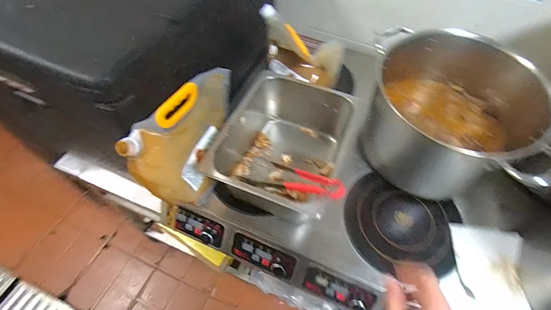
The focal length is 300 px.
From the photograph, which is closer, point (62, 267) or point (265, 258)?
point (265, 258)

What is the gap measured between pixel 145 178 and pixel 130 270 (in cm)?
110.0

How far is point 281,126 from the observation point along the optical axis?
2.817 feet

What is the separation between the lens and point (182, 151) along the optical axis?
63.7 cm

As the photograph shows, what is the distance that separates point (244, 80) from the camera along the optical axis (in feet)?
3.170

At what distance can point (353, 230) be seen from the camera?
27.39 inches

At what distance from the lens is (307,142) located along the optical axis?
824mm

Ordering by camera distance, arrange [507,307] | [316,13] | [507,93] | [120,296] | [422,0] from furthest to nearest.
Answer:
1. [120,296]
2. [316,13]
3. [422,0]
4. [507,93]
5. [507,307]

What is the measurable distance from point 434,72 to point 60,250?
5.838 ft

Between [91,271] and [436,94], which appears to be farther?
[91,271]

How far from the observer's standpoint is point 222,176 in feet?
1.969

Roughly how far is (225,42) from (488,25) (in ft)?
2.423

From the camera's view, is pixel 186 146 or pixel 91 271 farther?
pixel 91 271

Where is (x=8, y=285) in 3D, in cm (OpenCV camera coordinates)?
(-119.4, 58.7, 138.4)

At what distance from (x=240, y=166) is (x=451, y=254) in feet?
1.760

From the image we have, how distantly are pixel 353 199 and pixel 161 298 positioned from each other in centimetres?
113.1

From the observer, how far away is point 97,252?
1491 millimetres

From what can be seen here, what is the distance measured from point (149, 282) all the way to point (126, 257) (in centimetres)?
16.8

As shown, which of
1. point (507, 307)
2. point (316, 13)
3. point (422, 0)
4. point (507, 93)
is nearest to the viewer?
point (507, 307)

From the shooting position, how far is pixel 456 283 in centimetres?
62.6

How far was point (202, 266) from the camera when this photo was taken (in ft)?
4.802

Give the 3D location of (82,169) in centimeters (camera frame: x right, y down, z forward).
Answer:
(-57.6, 4.3, 91.6)

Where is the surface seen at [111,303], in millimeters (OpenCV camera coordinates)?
(-743, 673, 1383)
